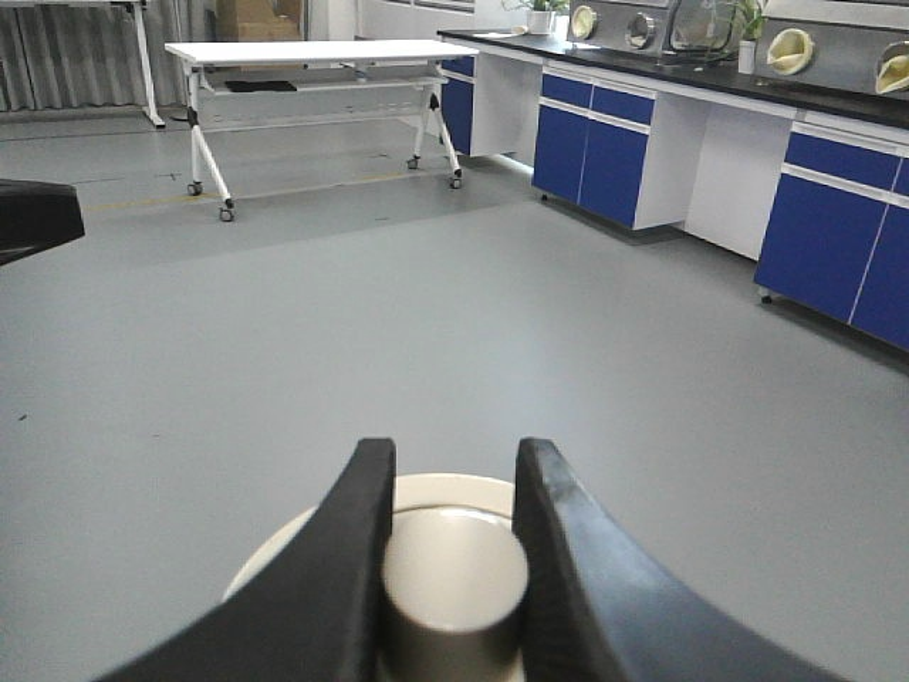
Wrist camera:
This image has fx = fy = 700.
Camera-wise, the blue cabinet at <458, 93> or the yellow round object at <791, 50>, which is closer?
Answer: The yellow round object.
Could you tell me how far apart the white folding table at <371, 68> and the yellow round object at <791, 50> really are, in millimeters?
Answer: 2027 mm.
